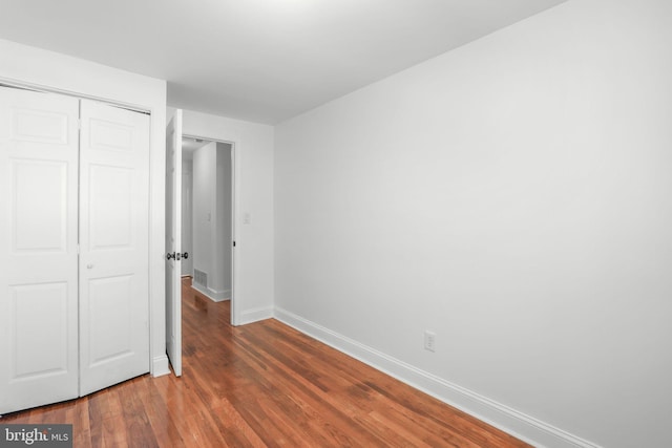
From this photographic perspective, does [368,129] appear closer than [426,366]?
No

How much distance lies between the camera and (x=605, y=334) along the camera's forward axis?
5.63 ft

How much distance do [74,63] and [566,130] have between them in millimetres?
3366

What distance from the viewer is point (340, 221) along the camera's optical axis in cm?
337

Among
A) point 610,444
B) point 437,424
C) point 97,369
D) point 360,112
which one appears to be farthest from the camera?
point 360,112

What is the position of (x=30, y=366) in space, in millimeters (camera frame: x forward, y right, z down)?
(2270, -2124, 994)

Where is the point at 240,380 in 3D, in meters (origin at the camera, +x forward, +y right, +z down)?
(2.69, -0.78, 1.29)

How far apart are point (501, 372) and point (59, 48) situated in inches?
148

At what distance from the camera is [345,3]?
1.82 meters

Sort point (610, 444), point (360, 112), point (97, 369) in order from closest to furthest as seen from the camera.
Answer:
point (610, 444) < point (97, 369) < point (360, 112)

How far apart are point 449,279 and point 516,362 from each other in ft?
2.14

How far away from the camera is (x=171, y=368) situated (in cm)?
286

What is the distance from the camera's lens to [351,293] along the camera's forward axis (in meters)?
3.25

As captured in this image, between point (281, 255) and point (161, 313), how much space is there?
1.66 m

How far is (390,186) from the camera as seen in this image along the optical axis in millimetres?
2846

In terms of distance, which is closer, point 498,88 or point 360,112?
point 498,88

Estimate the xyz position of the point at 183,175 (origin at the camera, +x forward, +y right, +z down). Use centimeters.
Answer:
(704, -330, -104)

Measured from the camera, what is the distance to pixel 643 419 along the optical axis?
1604 millimetres

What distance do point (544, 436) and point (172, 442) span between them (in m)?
2.18

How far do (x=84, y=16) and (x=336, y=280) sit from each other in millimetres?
2789

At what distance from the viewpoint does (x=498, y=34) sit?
83.2 inches

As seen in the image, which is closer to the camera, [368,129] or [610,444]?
[610,444]

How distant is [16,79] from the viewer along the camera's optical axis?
2211 millimetres
